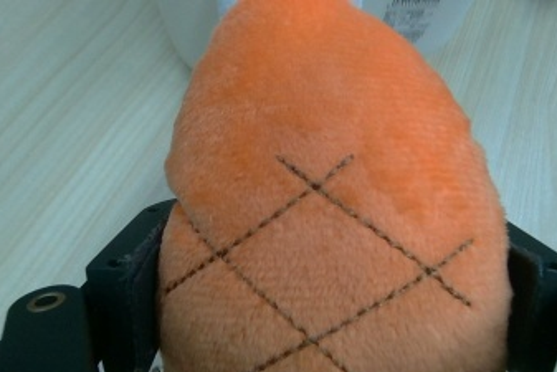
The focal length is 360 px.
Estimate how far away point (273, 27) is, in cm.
7.0
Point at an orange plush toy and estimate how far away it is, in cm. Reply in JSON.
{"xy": [336, 293], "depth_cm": 5.9}
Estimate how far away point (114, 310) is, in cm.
6.6
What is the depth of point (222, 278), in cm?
6.2
